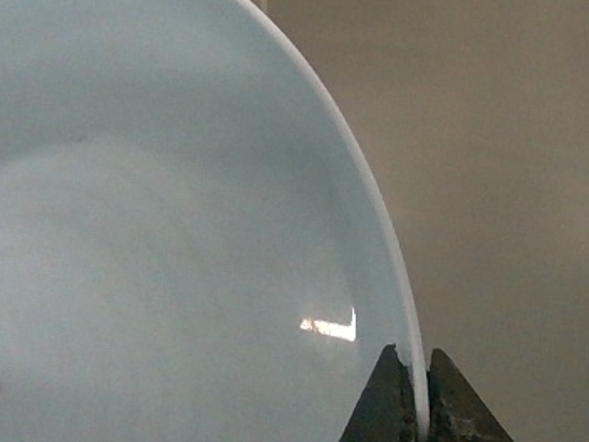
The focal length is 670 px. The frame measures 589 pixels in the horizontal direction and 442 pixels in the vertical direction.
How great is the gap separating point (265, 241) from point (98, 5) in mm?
57

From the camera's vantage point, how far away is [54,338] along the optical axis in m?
0.139

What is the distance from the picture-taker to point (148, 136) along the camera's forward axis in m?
0.136

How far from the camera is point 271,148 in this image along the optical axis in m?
0.120

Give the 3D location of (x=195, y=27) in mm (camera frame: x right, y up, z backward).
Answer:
(-18, 35, -124)

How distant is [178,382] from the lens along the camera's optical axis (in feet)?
0.413

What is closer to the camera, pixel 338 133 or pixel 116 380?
pixel 338 133

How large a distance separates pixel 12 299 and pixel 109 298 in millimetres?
25

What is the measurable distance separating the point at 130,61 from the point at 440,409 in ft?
0.300

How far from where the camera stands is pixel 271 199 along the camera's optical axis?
0.121 meters

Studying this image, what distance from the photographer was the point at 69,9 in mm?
137

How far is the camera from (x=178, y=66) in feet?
0.424

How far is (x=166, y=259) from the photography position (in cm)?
13.1

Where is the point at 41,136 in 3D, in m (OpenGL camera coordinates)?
(-0.054, 0.018, -0.149)

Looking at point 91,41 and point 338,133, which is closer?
point 338,133

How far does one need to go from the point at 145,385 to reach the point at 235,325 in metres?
0.022

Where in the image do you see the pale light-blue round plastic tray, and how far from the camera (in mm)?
(88,303), 137 mm
